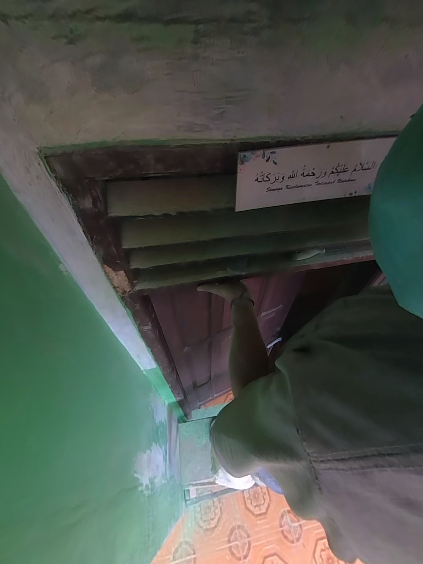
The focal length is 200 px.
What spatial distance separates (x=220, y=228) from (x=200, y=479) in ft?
4.10

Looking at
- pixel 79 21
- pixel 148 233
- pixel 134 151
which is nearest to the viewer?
pixel 79 21

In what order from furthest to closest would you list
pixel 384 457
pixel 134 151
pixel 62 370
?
pixel 62 370 → pixel 134 151 → pixel 384 457

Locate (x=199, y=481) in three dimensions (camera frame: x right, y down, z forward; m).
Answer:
(-0.061, 0.998, 1.015)

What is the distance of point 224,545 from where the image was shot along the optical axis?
4.642 feet

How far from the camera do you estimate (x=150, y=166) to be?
0.32m

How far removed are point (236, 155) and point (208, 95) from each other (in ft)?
0.28

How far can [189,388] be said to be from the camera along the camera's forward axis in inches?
56.29

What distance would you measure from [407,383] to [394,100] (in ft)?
1.45

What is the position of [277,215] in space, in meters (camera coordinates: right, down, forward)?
(0.139, -0.141, 0.429)

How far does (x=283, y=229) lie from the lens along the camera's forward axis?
0.47 metres

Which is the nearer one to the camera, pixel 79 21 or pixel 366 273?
pixel 79 21

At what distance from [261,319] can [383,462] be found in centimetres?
113.4

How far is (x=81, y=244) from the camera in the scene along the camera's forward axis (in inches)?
15.26

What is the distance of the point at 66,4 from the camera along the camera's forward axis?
19.7 centimetres

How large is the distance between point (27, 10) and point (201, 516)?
240.1cm

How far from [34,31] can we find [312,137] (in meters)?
0.37

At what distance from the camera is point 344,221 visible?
0.48 meters

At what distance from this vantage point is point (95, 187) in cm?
32.8

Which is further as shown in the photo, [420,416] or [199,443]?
[199,443]

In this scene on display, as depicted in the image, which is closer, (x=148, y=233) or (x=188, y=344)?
(x=148, y=233)

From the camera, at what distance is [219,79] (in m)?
0.26

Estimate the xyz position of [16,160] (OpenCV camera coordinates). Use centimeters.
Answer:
(-27.0, -16.9, 28.1)
